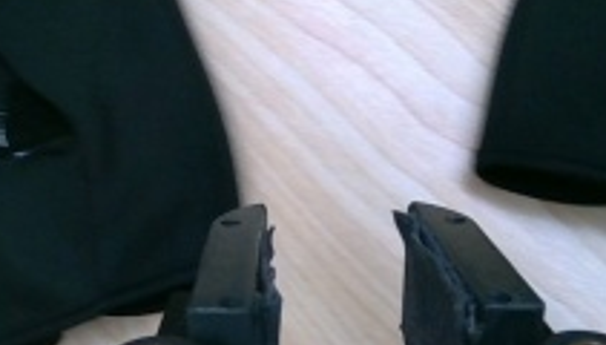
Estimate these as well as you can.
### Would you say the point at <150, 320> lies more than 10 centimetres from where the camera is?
yes

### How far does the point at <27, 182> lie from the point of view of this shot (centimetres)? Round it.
18 centimetres

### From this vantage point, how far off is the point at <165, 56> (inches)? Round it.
8 inches

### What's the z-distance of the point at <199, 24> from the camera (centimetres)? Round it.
21 centimetres

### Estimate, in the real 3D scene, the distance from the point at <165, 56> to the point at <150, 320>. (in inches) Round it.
3 inches

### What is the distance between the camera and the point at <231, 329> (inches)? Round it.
3 inches

